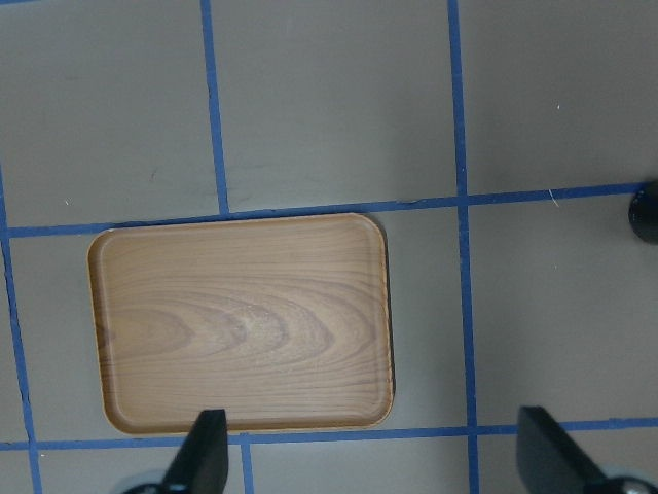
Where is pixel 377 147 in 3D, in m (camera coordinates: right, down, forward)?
(0.046, -0.102, 0.481)

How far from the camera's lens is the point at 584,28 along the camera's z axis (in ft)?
1.501

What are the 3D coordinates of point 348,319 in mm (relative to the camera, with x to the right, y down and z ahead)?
(17, 74, 498)

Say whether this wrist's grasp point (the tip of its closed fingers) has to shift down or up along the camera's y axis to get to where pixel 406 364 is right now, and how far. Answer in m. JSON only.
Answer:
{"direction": "down", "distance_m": 0.064}

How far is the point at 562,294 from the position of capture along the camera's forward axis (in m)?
0.484

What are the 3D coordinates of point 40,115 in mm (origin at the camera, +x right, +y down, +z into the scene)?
(-306, -140, 499)

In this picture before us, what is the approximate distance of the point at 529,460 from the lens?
13.8 cm

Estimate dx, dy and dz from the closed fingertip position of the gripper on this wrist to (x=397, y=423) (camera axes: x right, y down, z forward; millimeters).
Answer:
(57, 128, 347)

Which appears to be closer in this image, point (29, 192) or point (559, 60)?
point (559, 60)

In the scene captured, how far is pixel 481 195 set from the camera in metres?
0.479

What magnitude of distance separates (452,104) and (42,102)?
42.4 cm

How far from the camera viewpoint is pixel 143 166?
0.498 metres

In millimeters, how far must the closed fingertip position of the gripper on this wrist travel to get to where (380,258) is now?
334

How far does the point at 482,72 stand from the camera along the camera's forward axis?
46.8cm

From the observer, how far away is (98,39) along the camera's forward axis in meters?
0.488

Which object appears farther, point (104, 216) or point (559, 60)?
point (104, 216)

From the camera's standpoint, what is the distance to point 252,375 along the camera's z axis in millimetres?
511

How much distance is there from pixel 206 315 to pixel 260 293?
0.064 meters

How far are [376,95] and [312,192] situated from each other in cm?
11.7

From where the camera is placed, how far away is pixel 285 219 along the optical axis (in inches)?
19.41

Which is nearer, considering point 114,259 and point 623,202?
point 623,202

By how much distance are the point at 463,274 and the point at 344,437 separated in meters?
0.215

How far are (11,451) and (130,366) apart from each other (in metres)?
0.178

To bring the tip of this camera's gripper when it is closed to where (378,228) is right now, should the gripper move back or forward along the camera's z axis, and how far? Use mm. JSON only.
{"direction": "forward", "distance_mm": 316}

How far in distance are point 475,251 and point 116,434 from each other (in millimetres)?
437
